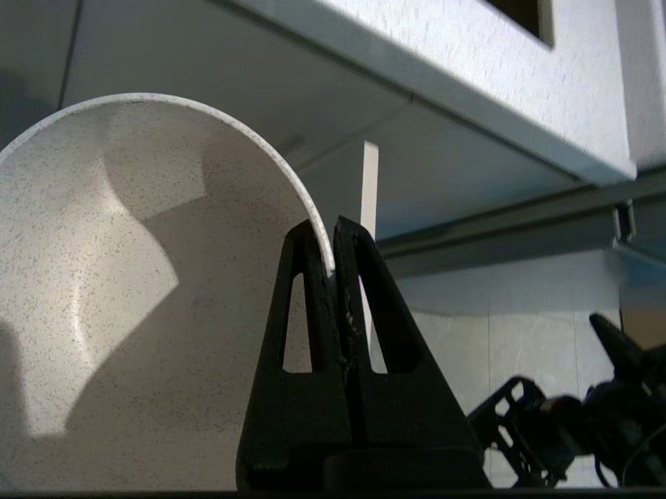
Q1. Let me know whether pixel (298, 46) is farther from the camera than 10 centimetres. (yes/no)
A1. Yes.

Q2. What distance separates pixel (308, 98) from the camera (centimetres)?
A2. 42.6 centimetres.

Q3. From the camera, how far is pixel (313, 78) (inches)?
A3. 15.6 inches.

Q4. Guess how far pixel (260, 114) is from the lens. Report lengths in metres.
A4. 0.454 metres.

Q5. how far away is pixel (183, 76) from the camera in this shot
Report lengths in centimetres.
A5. 40.1 centimetres.

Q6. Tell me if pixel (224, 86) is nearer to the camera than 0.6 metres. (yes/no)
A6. Yes.

